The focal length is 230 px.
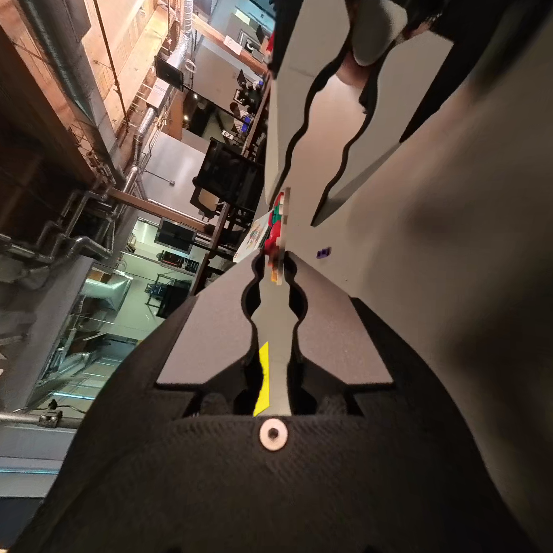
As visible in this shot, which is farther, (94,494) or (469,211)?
(469,211)

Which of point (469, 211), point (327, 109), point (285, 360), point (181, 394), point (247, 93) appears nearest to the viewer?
point (181, 394)

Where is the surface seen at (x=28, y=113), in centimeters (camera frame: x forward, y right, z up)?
(267.3, -285.8, 188.3)

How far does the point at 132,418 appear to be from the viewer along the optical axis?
5.6 centimetres

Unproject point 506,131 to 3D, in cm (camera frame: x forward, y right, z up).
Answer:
(11.8, 11.7, 7.3)

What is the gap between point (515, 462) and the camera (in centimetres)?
7.9

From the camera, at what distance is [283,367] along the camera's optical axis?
240mm

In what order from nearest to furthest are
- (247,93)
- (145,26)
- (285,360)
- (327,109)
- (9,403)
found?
(285,360), (327,109), (247,93), (9,403), (145,26)

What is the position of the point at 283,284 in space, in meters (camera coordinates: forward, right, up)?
(0.313, 0.010, -0.011)

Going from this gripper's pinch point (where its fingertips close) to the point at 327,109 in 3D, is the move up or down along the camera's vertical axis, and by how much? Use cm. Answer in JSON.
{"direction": "up", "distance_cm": 27.3}

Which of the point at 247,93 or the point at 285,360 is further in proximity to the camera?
the point at 247,93

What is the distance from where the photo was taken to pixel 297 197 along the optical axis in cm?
38.5

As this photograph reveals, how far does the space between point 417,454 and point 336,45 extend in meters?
0.157

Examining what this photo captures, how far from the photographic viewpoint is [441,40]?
0.337 feet

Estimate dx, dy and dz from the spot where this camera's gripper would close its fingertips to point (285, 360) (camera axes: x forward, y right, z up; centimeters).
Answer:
(8.8, 0.9, -10.2)

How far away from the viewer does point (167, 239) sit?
2041 millimetres

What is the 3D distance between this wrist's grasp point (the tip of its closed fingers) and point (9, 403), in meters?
5.841

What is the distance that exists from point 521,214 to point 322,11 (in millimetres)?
126

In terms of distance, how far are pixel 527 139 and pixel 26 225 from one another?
525.3 centimetres

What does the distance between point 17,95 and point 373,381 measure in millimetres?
4109

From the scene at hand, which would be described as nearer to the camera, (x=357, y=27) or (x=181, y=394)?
(x=181, y=394)

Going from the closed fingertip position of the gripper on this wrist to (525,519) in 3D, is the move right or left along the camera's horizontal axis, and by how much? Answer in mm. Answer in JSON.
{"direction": "right", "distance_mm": 78}

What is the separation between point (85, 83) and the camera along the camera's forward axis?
2.745 m

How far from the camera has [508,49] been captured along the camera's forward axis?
0.132 metres

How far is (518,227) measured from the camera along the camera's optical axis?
0.329ft

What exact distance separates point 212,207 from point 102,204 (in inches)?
139.04

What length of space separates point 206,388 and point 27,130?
474.5cm
